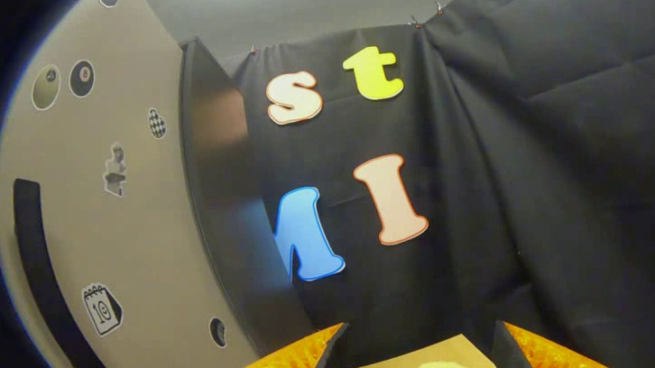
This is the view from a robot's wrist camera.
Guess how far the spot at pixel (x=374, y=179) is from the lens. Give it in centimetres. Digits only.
90
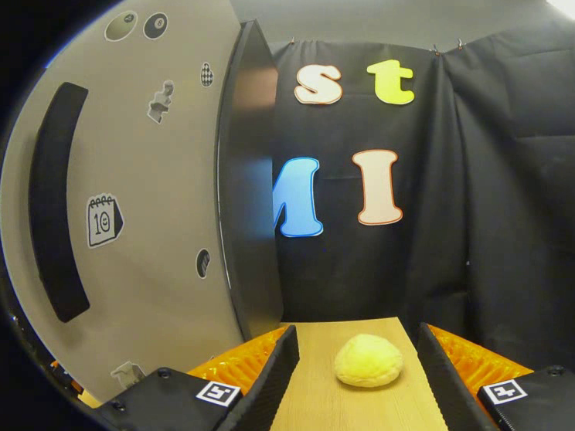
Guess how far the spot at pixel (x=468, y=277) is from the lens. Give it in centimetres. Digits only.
66
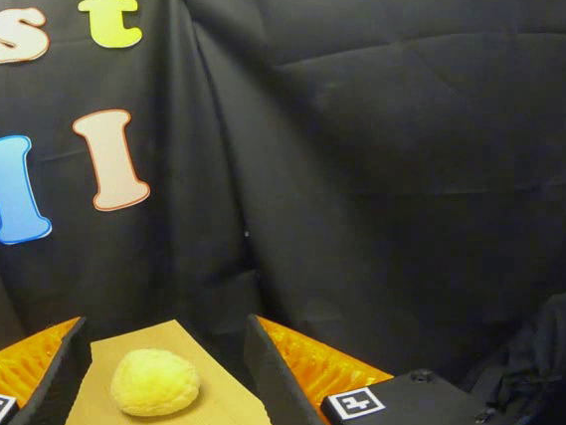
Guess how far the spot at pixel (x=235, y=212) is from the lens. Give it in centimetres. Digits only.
90
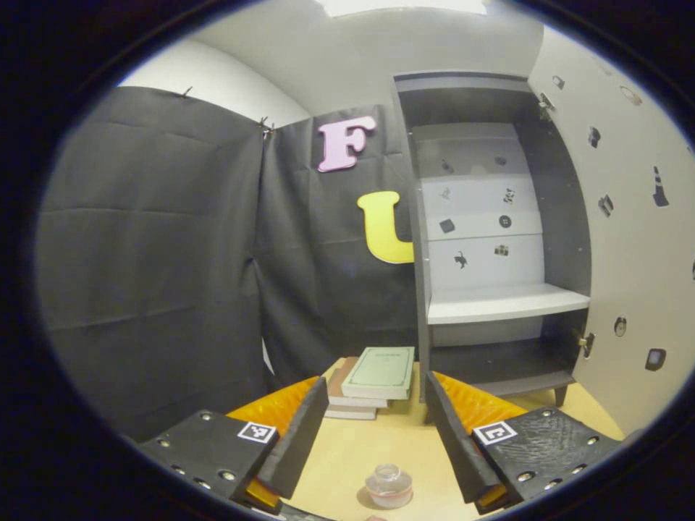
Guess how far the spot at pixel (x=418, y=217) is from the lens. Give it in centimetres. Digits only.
38
